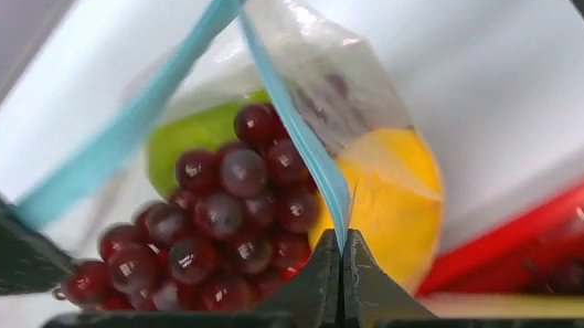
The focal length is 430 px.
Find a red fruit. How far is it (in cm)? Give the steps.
Position in the image: (86, 286)
Opposite edges: (75, 271), (103, 298)
Size in pixels = √((103 - 75)² + (298 - 271)²) = 39 px
True size ≈ 1.5 cm
Depth = focal length · true size / size in pixels = 430 · 1.5 / 39 = 16.5 cm
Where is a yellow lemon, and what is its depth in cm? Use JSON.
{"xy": [405, 239], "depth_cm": 21.3}
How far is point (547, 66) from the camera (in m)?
0.282
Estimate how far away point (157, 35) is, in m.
0.418
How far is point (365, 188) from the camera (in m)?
0.199
